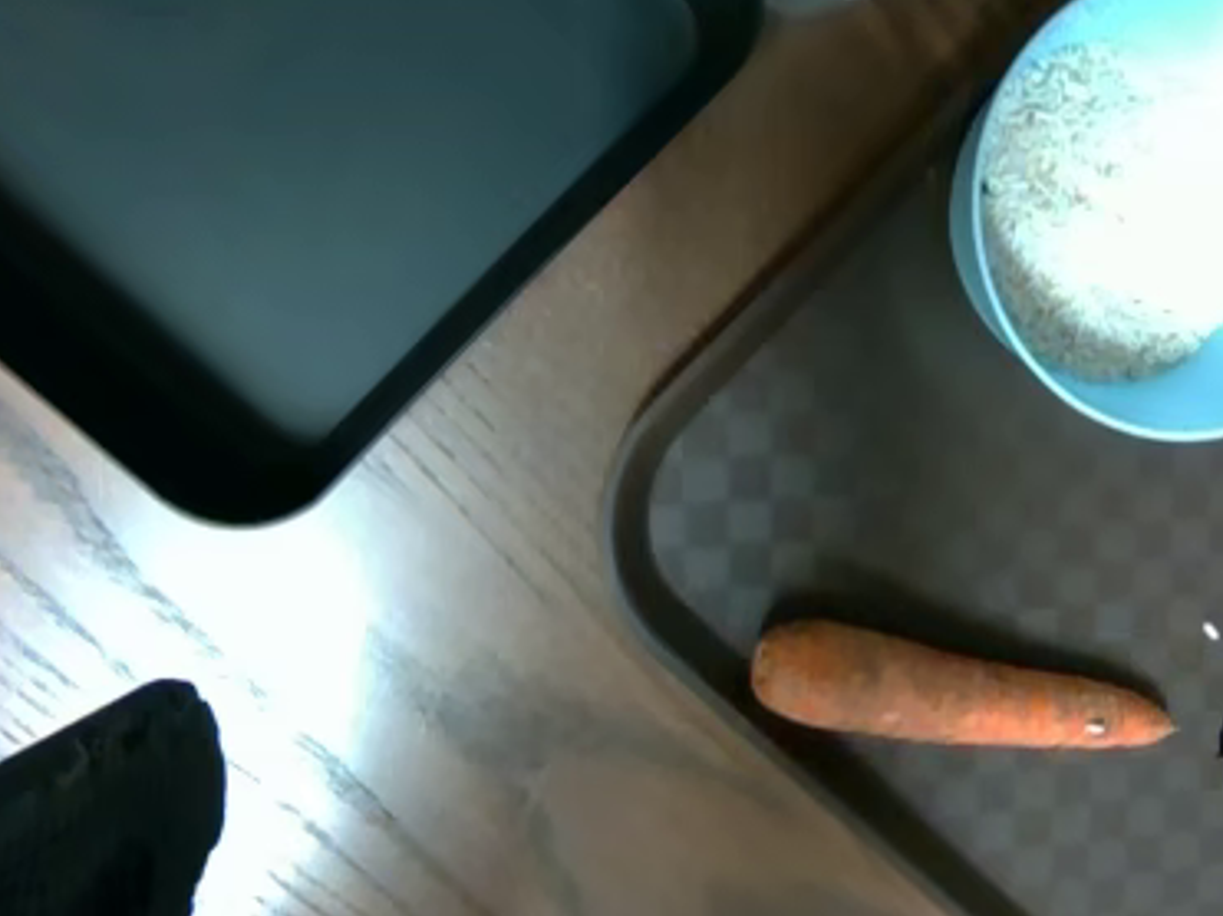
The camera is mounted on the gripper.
For a two-finger grasp, how wide is the carrot, in cm? Roughly is fine. Tell me briefly. Answer: For the carrot, the width is 2 centimetres.
Give the 3D distance separating the carrot at pixel x=858, y=683 and the small light blue bowl at pixel x=1175, y=11. Report lengths in cm. Roughly is fine. Answer in a sentence. Answer: A straight line from the carrot at pixel x=858, y=683 to the small light blue bowl at pixel x=1175, y=11 would be 20 centimetres long.
